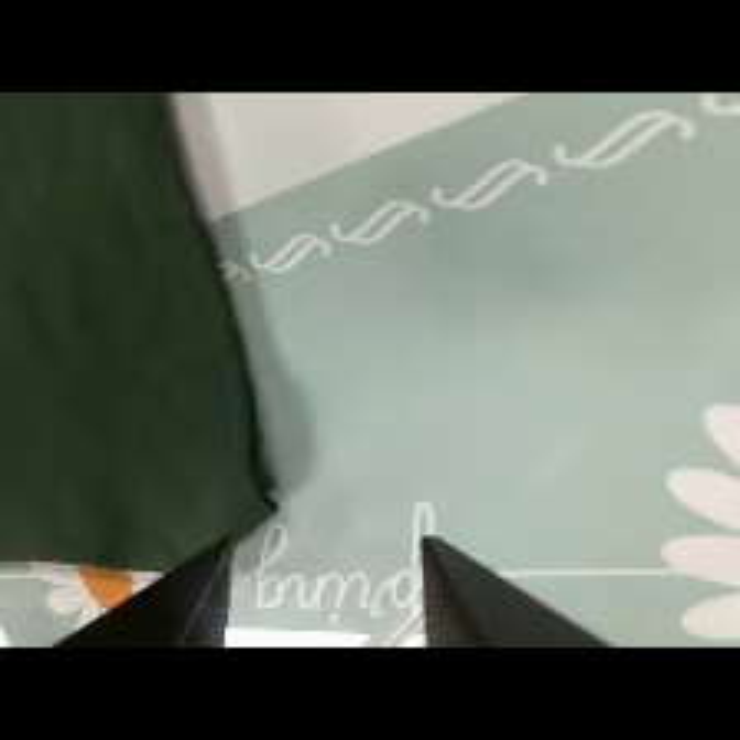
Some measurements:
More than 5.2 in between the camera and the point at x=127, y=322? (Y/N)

Y

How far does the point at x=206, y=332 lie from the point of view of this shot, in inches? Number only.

11.5

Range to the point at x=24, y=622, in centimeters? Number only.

45.0

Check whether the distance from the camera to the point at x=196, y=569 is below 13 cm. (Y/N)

N

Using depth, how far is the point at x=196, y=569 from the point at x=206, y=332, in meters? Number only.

0.141

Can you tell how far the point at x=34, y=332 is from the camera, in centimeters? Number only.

34.1

